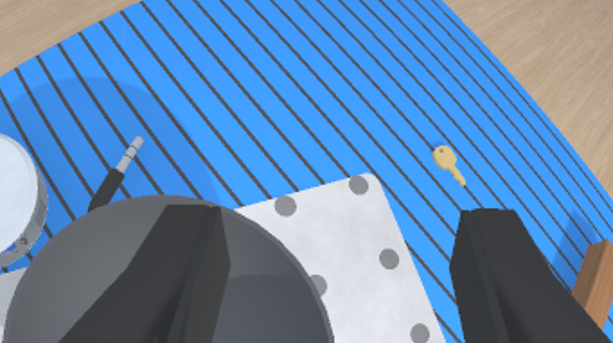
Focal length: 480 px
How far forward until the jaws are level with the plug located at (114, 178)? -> 7 in
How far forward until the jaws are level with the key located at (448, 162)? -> 10 in
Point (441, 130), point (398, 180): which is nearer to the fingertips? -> point (398, 180)
